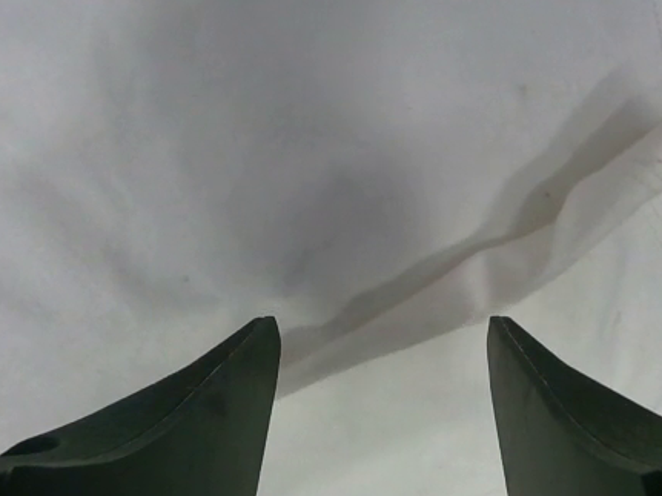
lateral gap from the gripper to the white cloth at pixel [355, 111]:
6 mm to the left
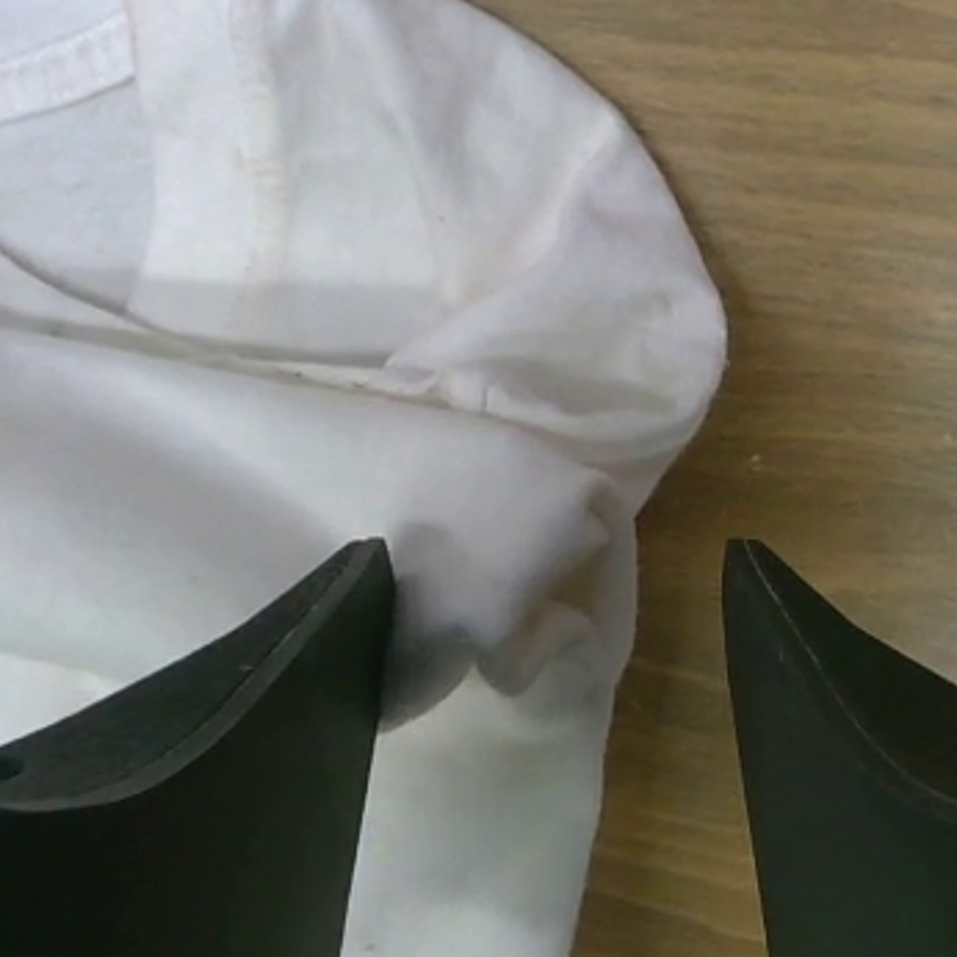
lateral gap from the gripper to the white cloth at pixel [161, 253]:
73 mm to the left
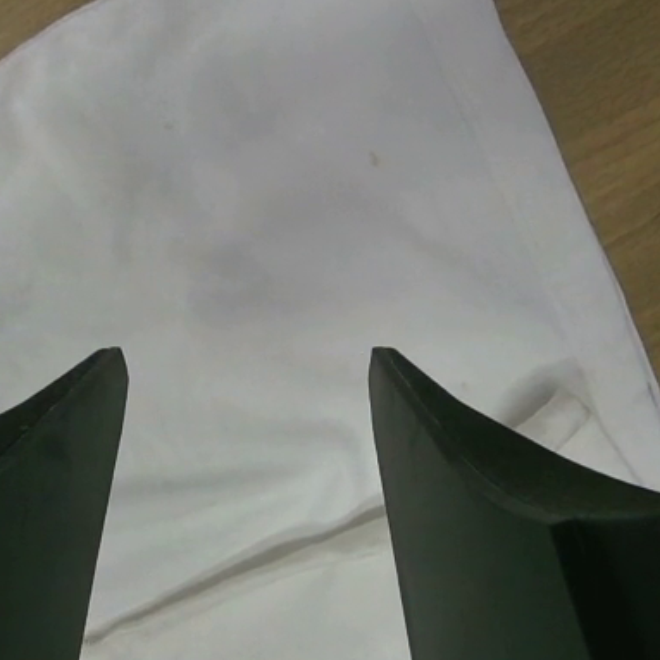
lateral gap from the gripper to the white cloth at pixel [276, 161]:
8 mm to the right
